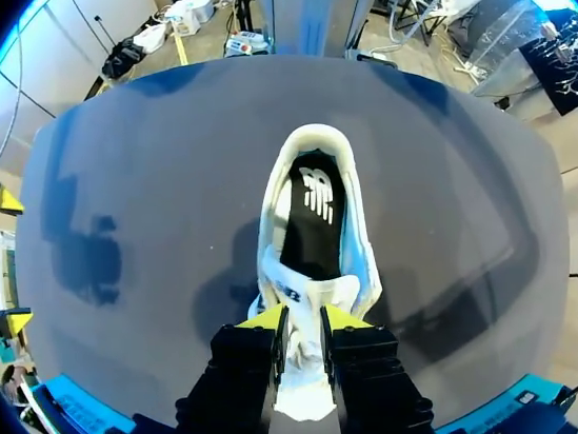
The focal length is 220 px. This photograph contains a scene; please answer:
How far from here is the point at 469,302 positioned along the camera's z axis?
0.224 m

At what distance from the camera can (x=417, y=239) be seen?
242mm

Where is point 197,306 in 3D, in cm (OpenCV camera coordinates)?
(-11.0, 10.4, 23.4)

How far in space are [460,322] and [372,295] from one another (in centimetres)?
24.0

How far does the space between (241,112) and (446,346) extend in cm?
43.6

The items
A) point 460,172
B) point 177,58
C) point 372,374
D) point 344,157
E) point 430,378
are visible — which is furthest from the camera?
point 177,58

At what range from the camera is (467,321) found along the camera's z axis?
0.219m

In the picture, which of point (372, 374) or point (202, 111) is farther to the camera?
point (202, 111)

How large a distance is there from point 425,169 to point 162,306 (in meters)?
0.391

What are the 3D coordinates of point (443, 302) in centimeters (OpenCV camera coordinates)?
(20.3, 11.5, 22.7)

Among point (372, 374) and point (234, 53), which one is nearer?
point (372, 374)

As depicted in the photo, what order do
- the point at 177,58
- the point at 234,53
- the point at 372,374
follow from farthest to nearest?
the point at 177,58
the point at 234,53
the point at 372,374

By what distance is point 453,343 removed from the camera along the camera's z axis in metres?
0.215

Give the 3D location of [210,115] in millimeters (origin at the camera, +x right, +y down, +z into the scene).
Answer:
(-112, -141, 274)

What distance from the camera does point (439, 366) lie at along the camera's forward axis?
21.0cm

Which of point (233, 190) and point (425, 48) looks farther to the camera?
point (425, 48)

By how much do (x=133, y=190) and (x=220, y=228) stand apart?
0.153 m

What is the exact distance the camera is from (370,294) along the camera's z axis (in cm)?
12.2

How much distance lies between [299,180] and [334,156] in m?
0.036

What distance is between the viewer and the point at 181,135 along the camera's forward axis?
0.270 metres

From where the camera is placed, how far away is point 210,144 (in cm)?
26.6

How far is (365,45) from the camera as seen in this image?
1226 millimetres

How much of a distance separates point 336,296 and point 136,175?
0.304 m
